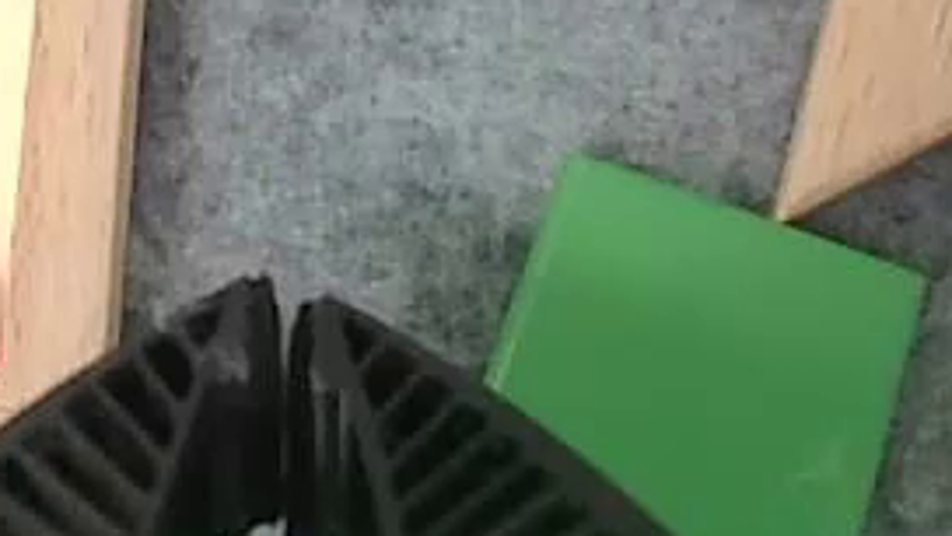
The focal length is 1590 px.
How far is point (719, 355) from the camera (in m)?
0.15
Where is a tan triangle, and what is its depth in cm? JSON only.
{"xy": [943, 29], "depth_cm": 16.0}
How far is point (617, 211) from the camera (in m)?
0.15
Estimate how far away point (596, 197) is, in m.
0.15
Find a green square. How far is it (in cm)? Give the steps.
Pixel: (715, 352)
Edges: (505, 331), (876, 466)
Apparent size = sqrt((876 - 505)**2 + (466 - 331)**2) = 395 px
Actual size ~ 3.5 cm
Depth = focal length * actual size / apparent size = 1590 * 3.5 / 395 = 14.1 cm
